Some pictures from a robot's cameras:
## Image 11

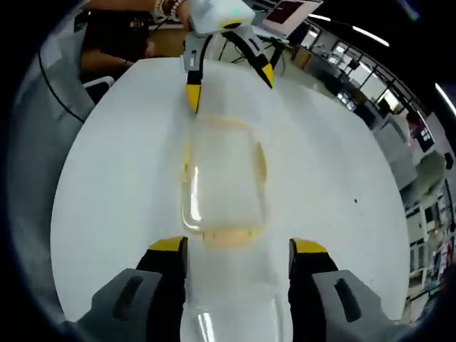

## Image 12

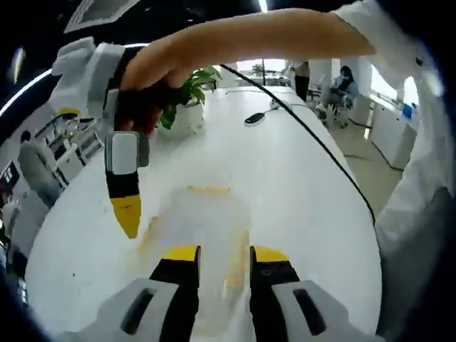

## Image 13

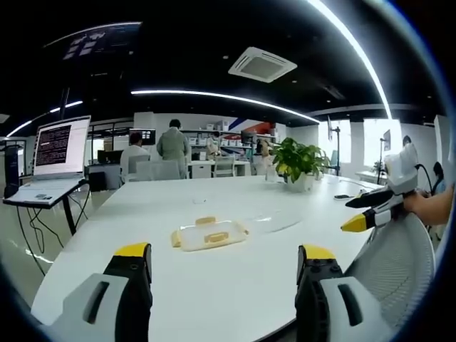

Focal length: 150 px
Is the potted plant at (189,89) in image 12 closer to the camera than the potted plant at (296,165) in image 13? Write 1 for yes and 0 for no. 1
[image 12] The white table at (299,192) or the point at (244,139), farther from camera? The point at (244,139)
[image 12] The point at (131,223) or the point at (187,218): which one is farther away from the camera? The point at (187,218)
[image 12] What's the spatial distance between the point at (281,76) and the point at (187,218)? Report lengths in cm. 316.2 centimetres
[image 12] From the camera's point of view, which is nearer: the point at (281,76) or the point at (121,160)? The point at (121,160)
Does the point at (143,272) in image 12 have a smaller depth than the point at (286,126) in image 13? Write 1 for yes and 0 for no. 1
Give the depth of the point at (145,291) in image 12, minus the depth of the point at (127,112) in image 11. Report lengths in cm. -16.9 centimetres
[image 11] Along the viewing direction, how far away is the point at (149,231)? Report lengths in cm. 14.3 centimetres
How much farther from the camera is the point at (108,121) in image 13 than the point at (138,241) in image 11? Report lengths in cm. 414.9 centimetres
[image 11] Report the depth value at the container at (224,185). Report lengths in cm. 19.6 centimetres
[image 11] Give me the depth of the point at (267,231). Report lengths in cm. 17.9 centimetres
